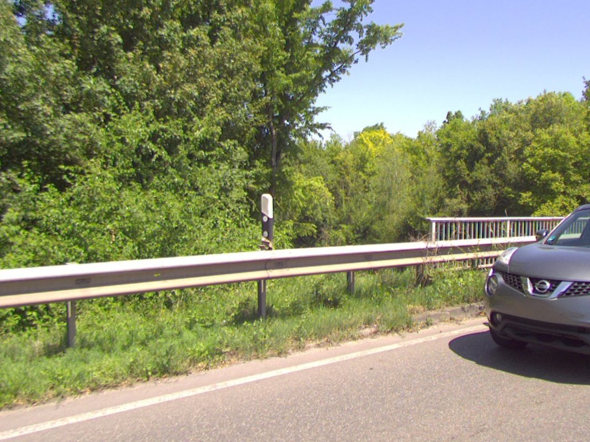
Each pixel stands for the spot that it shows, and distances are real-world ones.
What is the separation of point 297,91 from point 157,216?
9.70 m

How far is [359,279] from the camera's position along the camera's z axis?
26.2 ft

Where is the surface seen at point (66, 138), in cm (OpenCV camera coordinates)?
(-330, -116, 809)

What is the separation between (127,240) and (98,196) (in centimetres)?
67

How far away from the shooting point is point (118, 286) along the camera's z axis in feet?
15.9

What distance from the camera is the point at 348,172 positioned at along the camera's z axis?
69830mm

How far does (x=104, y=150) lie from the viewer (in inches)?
336

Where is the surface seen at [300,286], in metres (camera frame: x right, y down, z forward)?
(0.08, 0.86, 7.41)

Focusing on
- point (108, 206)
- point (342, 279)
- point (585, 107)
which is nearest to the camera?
point (108, 206)

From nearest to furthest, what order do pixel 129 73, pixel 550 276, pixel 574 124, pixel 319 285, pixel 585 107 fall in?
1. pixel 550 276
2. pixel 319 285
3. pixel 129 73
4. pixel 574 124
5. pixel 585 107

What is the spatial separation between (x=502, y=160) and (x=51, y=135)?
4163 centimetres

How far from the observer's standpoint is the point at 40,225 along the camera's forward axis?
8.02 m

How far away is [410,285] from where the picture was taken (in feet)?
24.0

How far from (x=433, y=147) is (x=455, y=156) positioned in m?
21.5

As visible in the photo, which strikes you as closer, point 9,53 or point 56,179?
point 9,53

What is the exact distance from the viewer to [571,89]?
5445cm

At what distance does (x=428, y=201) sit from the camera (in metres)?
49.8

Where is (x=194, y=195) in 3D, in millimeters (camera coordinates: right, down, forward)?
(-1559, -382, 8610)

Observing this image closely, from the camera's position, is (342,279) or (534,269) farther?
(342,279)

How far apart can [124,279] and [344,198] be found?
2645 inches

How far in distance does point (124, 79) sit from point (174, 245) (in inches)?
98.0

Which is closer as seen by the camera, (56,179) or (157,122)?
(56,179)

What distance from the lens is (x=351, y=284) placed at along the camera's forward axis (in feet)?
22.8
